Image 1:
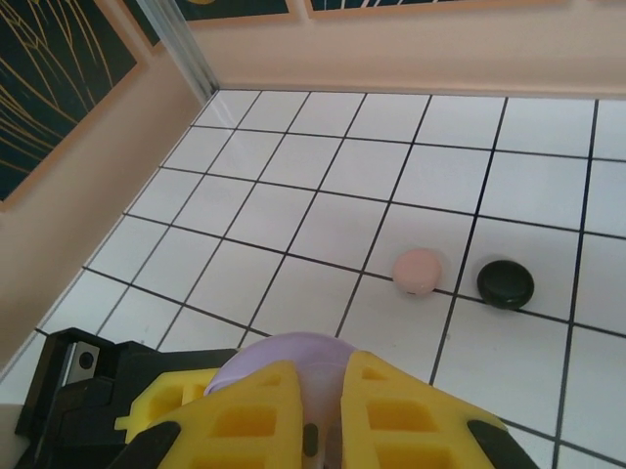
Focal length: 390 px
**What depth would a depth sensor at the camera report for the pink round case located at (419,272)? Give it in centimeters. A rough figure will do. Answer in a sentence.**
The pink round case located at (419,272) has a depth from the camera of 39 centimetres.

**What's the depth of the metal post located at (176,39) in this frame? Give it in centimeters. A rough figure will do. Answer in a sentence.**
From the viewpoint of this photo, the metal post located at (176,39) is 69 centimetres away.

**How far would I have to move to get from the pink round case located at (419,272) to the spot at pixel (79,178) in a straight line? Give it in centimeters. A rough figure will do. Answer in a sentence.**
The spot at pixel (79,178) lies at a distance from the pink round case located at (419,272) of about 53 centimetres.

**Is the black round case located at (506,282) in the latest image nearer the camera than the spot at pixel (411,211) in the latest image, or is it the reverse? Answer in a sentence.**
Between the spot at pixel (411,211) in the latest image and the black round case located at (506,282) in the latest image, the nearer to the camera turns out to be the black round case located at (506,282) in the latest image.

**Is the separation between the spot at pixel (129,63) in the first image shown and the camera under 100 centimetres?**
yes

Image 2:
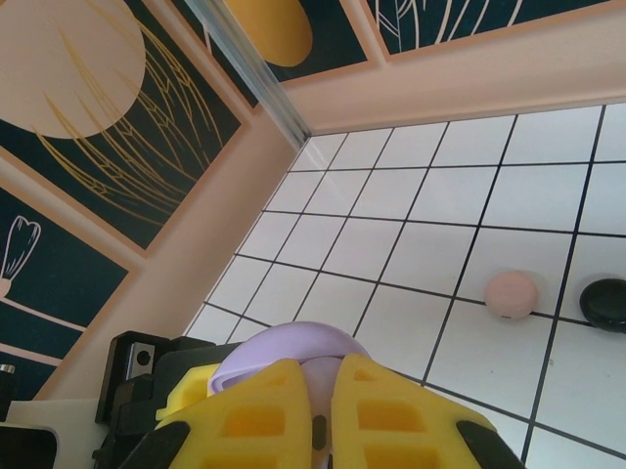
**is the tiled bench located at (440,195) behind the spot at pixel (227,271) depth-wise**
no

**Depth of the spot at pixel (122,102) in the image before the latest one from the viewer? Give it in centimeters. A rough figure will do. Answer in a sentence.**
The depth of the spot at pixel (122,102) in the image before the latest one is 64 centimetres.

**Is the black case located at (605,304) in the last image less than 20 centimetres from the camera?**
no

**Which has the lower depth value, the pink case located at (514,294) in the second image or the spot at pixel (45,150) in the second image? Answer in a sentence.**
Of the two, the pink case located at (514,294) in the second image and the spot at pixel (45,150) in the second image, the one nearest the camera is the pink case located at (514,294) in the second image.

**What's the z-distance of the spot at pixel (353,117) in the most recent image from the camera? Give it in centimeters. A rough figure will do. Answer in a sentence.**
The z-distance from the camera to the spot at pixel (353,117) in the most recent image is 76 centimetres.

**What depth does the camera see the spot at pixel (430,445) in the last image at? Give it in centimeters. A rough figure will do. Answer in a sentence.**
The camera is separated from the spot at pixel (430,445) in the last image by 6 centimetres.

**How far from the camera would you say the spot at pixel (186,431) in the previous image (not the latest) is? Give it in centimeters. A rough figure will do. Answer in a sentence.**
In camera coordinates, the spot at pixel (186,431) in the previous image (not the latest) has a depth of 6 centimetres.

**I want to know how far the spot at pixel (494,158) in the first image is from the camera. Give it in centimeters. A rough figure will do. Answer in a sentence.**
Seen from the camera, the spot at pixel (494,158) in the first image lies at a depth of 46 centimetres.

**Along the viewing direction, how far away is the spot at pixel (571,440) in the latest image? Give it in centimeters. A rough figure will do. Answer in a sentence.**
The range from the camera to the spot at pixel (571,440) in the latest image is 31 centimetres.

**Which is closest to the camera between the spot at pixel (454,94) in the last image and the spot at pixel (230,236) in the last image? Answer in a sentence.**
Between the spot at pixel (454,94) in the last image and the spot at pixel (230,236) in the last image, the one closer to the camera is the spot at pixel (454,94) in the last image.

